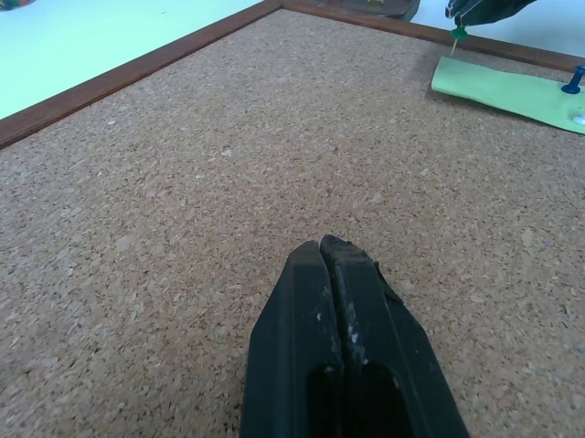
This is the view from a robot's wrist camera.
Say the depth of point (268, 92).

0.175 metres

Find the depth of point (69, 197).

0.124 metres

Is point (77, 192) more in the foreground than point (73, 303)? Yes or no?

no

